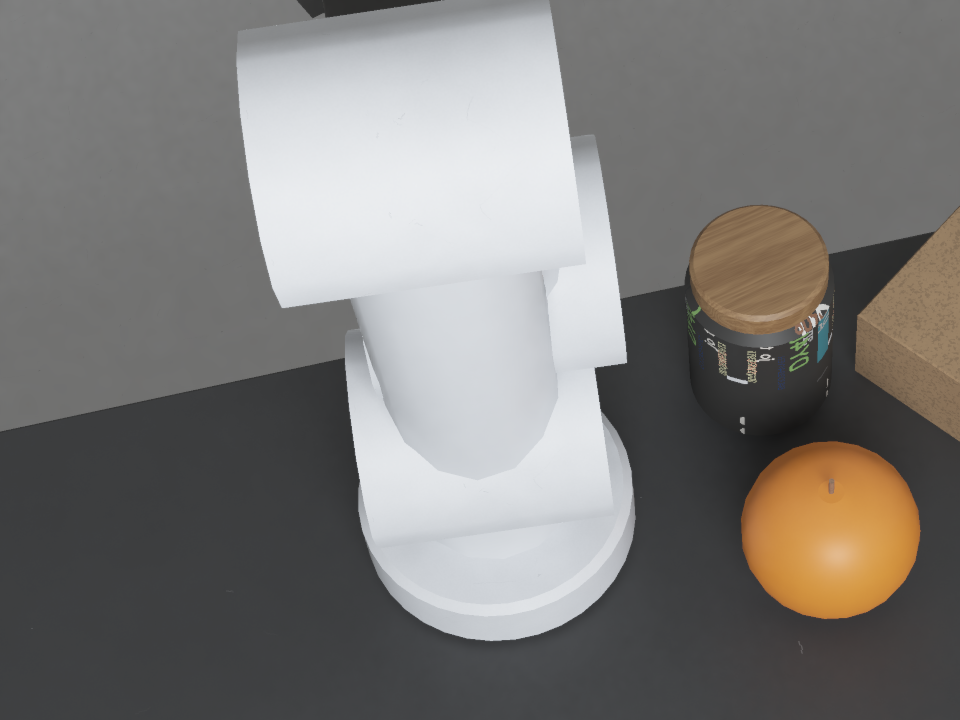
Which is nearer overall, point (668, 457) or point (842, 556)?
point (842, 556)

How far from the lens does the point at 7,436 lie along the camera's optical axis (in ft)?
4.249

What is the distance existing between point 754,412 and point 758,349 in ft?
0.192

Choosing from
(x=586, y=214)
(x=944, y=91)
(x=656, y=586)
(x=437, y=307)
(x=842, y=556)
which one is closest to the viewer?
(x=437, y=307)

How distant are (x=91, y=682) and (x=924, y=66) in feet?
4.076

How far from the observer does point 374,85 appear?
0.858m

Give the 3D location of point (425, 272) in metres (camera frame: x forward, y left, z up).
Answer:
(0.884, 0.019, 0.030)

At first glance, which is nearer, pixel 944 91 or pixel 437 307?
pixel 437 307

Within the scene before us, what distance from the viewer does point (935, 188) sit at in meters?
2.183

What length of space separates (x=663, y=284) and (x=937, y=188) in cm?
24.7

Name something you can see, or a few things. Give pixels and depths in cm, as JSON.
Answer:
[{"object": "jar", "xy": [759, 319], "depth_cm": 116.0}]

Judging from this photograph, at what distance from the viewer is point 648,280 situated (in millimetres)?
2165

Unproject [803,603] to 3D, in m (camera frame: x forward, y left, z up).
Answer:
(1.161, -0.145, -0.109)

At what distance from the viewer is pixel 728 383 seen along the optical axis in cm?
121.1

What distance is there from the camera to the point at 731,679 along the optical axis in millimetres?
1189

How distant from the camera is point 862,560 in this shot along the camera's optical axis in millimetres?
1144

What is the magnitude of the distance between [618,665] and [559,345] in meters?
0.197

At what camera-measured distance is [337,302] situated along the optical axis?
2185mm
